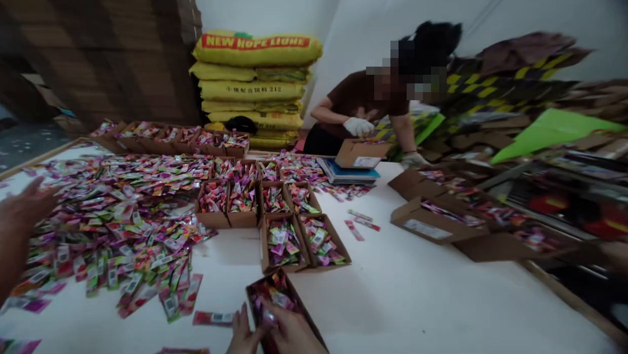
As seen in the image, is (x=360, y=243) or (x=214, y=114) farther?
(x=214, y=114)

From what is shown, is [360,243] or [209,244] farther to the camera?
[360,243]

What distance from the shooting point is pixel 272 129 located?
1.63 meters

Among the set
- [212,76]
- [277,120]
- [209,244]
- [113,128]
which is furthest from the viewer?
[277,120]

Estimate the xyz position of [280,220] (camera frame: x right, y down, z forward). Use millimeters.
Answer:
(-122, 212, 574)

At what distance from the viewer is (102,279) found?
30.0 centimetres

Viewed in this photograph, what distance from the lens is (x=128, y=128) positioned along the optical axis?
0.64 m

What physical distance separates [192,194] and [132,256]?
38.4cm

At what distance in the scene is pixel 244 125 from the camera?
1192 mm

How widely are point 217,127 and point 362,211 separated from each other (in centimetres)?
130.7

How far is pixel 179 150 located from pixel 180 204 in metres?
0.43

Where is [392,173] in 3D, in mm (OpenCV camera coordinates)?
(488, -35, 1336)

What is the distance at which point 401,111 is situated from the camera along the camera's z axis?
44.00 inches

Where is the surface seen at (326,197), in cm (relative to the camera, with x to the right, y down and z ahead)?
(5.3, 15.2, 95.4)

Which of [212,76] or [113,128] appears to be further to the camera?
[212,76]

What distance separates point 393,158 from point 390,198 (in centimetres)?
212.3

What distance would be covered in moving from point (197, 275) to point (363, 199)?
0.92 m

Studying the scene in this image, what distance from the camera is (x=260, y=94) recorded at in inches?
50.44

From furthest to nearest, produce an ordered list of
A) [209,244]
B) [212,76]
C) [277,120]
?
[277,120] → [212,76] → [209,244]

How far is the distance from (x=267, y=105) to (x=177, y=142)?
994 mm

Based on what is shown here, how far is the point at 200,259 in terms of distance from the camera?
47.8 centimetres

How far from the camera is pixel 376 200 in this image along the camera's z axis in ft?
3.52

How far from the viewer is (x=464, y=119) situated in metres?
2.69
